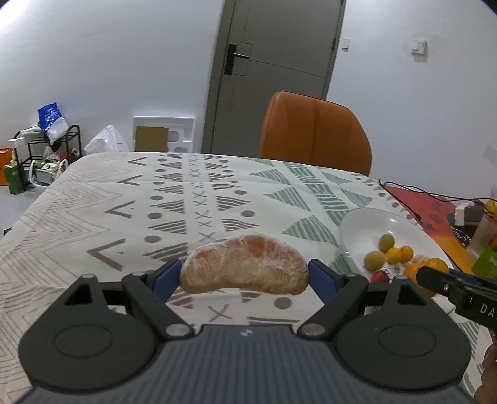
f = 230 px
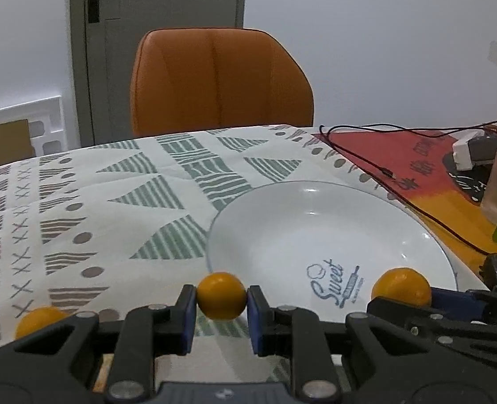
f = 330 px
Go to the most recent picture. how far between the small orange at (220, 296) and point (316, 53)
50.6 inches

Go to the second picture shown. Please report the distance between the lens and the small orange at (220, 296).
5.7 inches

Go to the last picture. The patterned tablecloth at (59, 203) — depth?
12.4 inches

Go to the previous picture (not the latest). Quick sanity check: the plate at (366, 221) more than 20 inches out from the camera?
no

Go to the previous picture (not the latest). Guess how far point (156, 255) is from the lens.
9.0 inches

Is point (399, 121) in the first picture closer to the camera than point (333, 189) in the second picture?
no

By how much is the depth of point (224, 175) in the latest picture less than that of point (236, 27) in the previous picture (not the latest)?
33.4 inches

